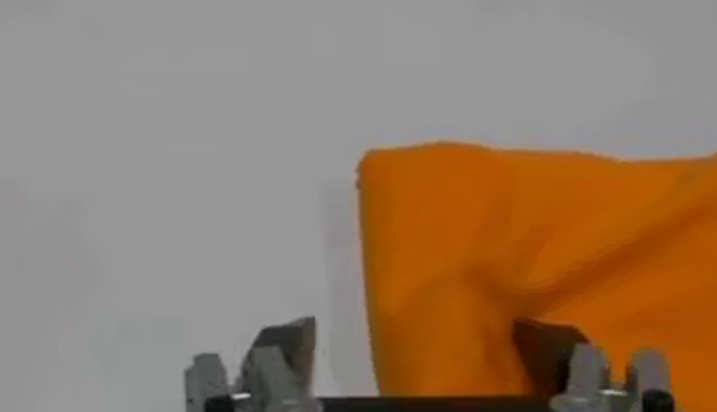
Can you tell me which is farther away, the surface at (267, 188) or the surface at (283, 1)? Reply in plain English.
My answer is the surface at (283, 1).
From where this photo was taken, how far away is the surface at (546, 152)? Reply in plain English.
Its depth is about 286 millimetres.
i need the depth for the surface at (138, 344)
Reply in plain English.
Its depth is about 227 millimetres.
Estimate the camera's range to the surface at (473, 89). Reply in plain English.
It's roughly 360 millimetres from the lens.
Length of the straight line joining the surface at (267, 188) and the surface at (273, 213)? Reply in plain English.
It comes to 14 millimetres.
